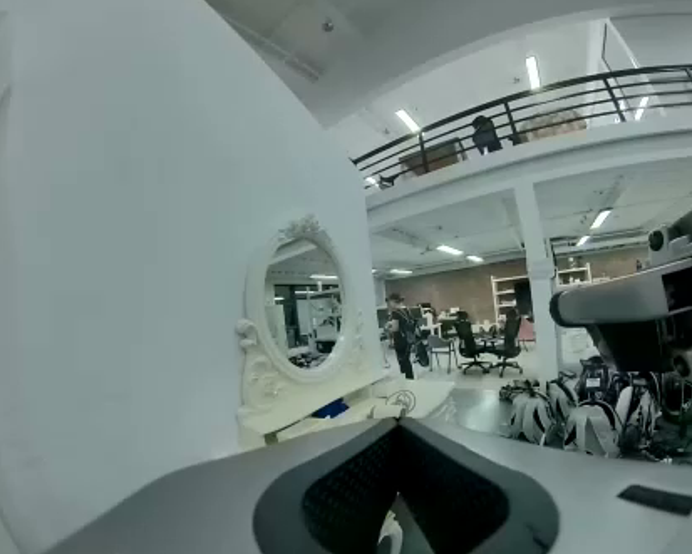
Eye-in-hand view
Depth comparison of the surface at 268,173 and the surface at 325,173: the farther is the surface at 325,173.
In camera coordinates, the surface at 548,163 has a depth of 224.2 centimetres.
Measured point to point, the surface at 262,402 and the surface at 548,163 are 347.8 centimetres apart.
Between the surface at 359,382 and the surface at 260,441, the object deeper in the scene is the surface at 359,382.
In camera coordinates, the surface at 351,270 has a depth of 138.8 centimetres.
In this image, the depth of the surface at 262,402 is roughly 86.3 centimetres.
